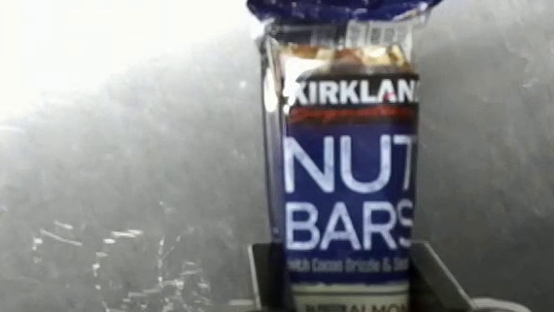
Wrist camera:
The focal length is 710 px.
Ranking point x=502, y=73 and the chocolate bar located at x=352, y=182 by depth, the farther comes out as point x=502, y=73.
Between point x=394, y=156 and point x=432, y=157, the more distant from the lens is point x=432, y=157.
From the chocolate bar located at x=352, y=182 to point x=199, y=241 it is 0.081m.
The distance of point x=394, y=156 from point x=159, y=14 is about 0.099m.
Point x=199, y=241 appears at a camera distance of 0.221m.
